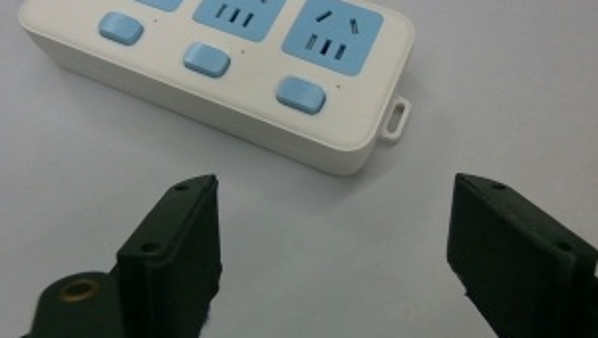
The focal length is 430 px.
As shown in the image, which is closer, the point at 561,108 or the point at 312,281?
the point at 312,281

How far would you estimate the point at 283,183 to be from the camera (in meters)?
0.19

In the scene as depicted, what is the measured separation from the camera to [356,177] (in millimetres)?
188

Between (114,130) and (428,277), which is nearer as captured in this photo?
(428,277)

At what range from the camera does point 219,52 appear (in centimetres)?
17.5

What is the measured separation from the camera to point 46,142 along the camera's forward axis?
0.647 feet

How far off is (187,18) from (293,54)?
4.9 centimetres

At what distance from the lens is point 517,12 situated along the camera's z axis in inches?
8.64

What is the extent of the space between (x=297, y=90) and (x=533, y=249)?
0.11 metres

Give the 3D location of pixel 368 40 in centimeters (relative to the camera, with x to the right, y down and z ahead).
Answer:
(2.9, -5.3, 17.8)

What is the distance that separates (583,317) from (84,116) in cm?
20.4

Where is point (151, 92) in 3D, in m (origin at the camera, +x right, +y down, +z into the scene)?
(-0.065, -0.034, 0.190)

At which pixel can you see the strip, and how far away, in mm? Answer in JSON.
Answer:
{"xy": [219, 46], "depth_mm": 179}

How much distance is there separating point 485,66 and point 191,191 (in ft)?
0.56

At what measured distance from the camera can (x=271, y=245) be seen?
0.583 ft

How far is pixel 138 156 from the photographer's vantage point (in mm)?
193

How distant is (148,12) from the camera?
186 millimetres
